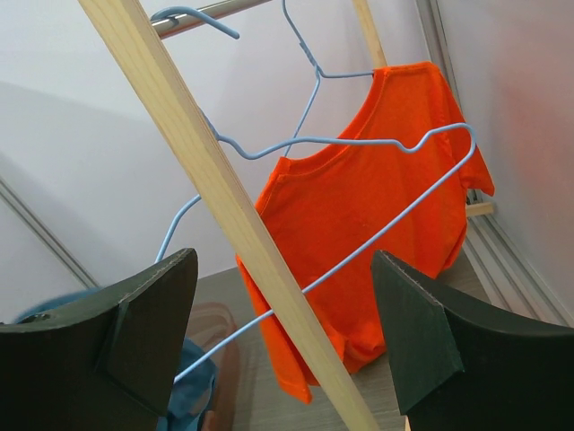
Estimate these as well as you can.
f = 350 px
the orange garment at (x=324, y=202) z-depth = 41 centimeters
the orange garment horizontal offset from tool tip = 4 centimeters to the right
